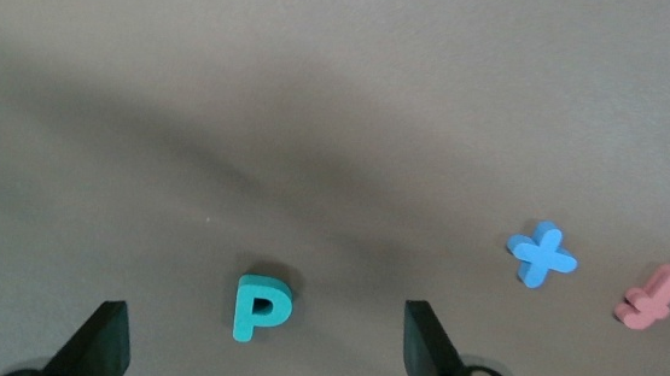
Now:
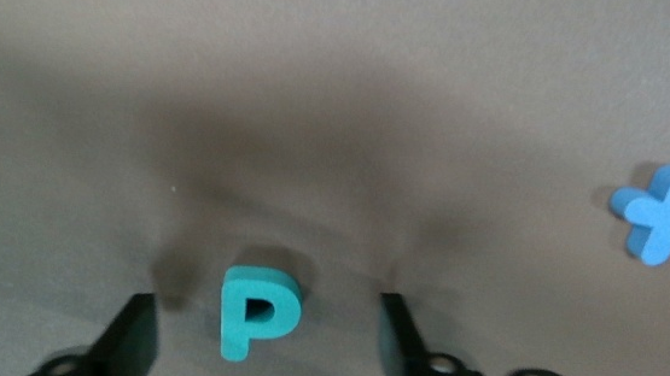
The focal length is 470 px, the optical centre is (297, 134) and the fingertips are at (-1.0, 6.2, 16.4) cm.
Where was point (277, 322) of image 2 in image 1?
[274, 315]
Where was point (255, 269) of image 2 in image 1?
[261, 278]
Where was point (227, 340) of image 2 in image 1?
[238, 326]
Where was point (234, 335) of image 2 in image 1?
[243, 323]
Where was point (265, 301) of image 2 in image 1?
[267, 300]
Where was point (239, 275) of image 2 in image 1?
[250, 281]
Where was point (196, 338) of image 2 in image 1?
[214, 324]
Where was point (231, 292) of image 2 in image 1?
[243, 293]
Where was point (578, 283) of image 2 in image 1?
[485, 297]
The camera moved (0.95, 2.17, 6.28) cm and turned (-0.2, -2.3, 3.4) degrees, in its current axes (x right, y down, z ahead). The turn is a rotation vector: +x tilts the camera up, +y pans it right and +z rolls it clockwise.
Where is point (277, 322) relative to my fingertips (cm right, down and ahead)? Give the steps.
In image 1: (274, 315)
Lens distortion: small
Corrected for the turn = (274, 315) rotated by (0.2, 2.3, -3.4) degrees = (304, 313)
Parallax in x = 304 - 277 = 27 px
Pixels from centre = 304 - 297 = 7 px
Depth = (focal length * move right - pixels from centre * move ahead) / parallax = (470 * 0.95 - 7 * 6.28) / 27 = (446.5 - 43.96) / 27 = 402.54 / 27 = 14.9 cm
Right of the camera = (x - centre x) * depth / focal length = (277 - 297) * 14.9 / 470 = -0.6 cm
Down from the camera = (y - centre y) * depth / focal length = (322 - 134) * 14.9 / 470 = 6.0 cm
From the fingertips = (right, down, depth) - fingertips = (-0.6, 6.0, 14.9) - (-1.0, 6.2, 16.4) = (0.4, -0.2, -1.5) cm
Would closing now pinch that exact spot? yes
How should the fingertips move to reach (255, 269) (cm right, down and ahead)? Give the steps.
In image 1: (261, 278)
Lens distortion: small
Corrected for the turn = (261, 278) rotated by (0.2, 2.3, -3.4) degrees = (288, 277)
Parallax in x = 288 - 255 = 33 px
Pixels from centre = 288 - 297 = -9 px
Depth = (focal length * move right - pixels from centre * move ahead) / parallax = (470 * 0.95 - (-9) * 6.28) / 33 = (446.5 - (-56.52)) / 33 = 503.02 / 33 = 15.2 cm
Right of the camera = (x - centre x) * depth / focal length = (255 - 297) * 15.2 / 470 = -1.4 cm
Down from the camera = (y - centre y) * depth / focal length = (269 - 134) * 15.2 / 470 = 4.4 cm
From the fingertips = (right, down, depth) - fingertips = (-1.4, 4.4, 15.2) - (-1.0, 6.2, 16.4) = (-0.4, -1.8, -1.2) cm
Would closing now pinch that exact spot? no
